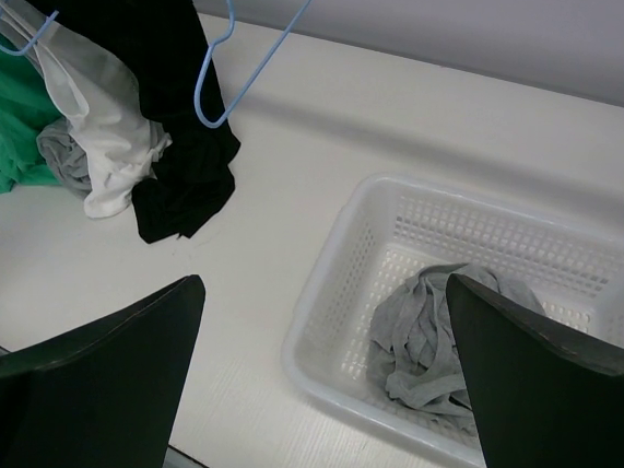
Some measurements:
**Question:** What is the distance between the camera and the point at column 530, row 25? (in centimeters) A rough figure will do. Leave out the unit.
**Answer:** 65

**Question:** which of the point at column 202, row 453 and the point at column 137, row 148 does the camera see from farther away
**Answer:** point at column 137, row 148

**Question:** Estimate, in the real 3D scene, the distance from the point at column 349, row 240 to the point at column 202, row 453. (in centimeters) A rough figure will do. Leave out the unit.
**Answer:** 28

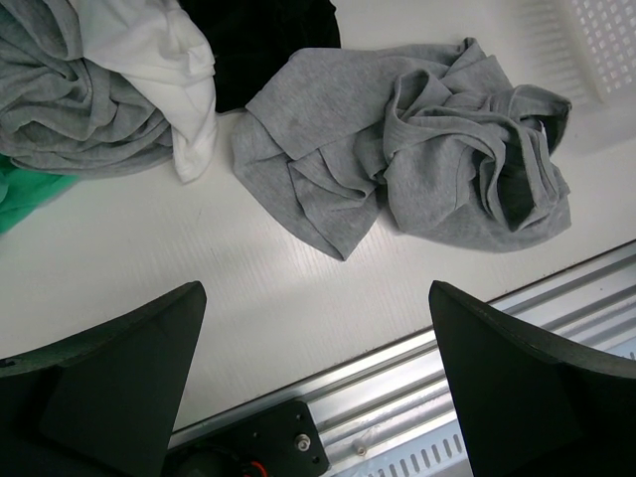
**Question:** What is the distance between the camera and the point at column 285, row 157? (in centimeters) A rough figure will do. Leave out the unit.
**Answer:** 35

**Question:** which of the point at column 521, row 446 and the point at column 192, row 142 does the camera see from farther away
**Answer:** point at column 192, row 142

**Question:** Estimate, in the real 3D scene, the distance from the point at column 267, row 183 to the point at column 383, row 238. (in centimeters) A rough figure will do. Leave out the unit.
**Answer:** 12

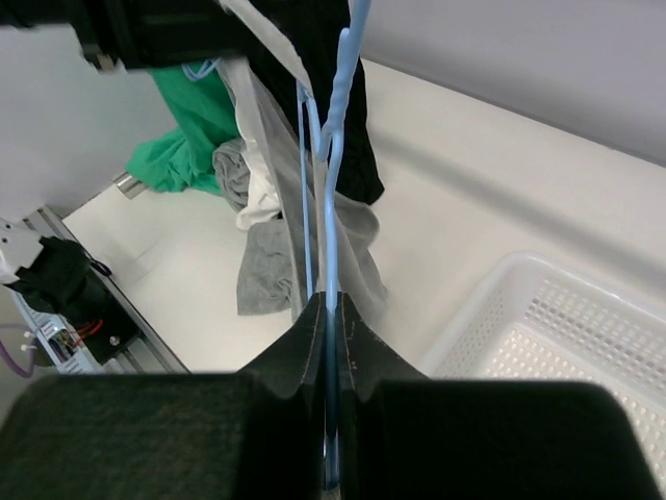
**Question:** What is the distance between the camera and the point at column 85, row 82? (in centimeters) A rough figure will do. Leave out the unit.
**Answer:** 72

**Question:** Estimate, in the real 3D scene, the distance from the point at column 75, row 327 to the point at column 521, row 161. (in centimeters) A rough figure will do. Leave out the unit.
**Answer:** 75

